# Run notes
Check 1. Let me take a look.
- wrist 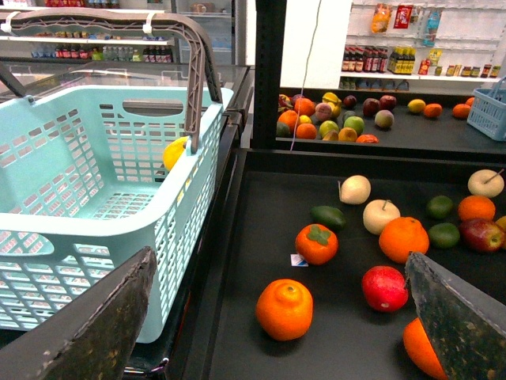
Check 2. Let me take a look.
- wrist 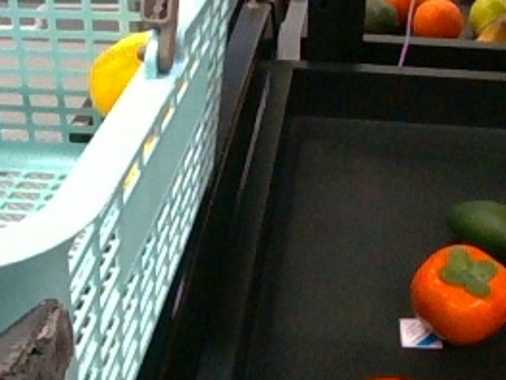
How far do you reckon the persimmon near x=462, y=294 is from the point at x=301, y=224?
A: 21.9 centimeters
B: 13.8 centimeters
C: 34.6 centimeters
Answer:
A
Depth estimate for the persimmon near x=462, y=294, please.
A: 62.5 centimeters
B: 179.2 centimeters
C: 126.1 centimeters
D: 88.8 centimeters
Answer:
A
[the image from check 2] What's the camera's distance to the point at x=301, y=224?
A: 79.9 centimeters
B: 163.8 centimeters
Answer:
A
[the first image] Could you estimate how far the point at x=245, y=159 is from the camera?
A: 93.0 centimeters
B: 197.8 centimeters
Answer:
A
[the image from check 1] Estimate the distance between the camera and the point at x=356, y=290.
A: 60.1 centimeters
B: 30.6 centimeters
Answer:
A
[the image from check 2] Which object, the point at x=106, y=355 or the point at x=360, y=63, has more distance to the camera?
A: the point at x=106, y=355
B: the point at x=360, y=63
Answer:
B
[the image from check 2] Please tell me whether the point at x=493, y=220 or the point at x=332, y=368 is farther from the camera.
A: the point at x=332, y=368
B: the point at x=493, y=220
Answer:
B
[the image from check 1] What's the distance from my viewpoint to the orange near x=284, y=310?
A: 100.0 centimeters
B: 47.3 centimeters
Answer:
B
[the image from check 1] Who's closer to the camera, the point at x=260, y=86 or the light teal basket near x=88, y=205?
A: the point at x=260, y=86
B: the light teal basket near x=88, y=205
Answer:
B
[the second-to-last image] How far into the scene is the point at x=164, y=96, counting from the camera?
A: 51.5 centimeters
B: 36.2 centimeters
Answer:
A
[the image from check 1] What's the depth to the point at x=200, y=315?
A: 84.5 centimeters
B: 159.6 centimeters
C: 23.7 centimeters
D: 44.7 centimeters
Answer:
D
